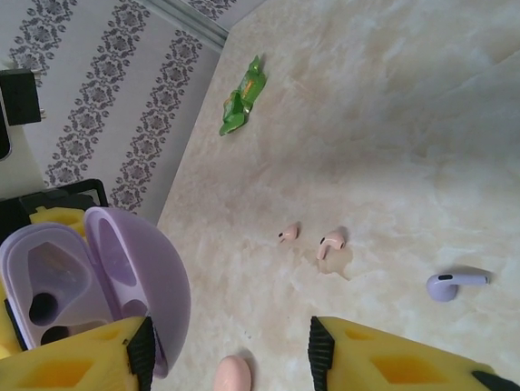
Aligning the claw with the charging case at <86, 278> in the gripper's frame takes 0.039 metres left and 0.012 metres up.
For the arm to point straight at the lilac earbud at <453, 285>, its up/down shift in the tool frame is 0.066 metres down.
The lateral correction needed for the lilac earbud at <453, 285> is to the right.
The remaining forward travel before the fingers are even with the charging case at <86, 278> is 0.008 metres.
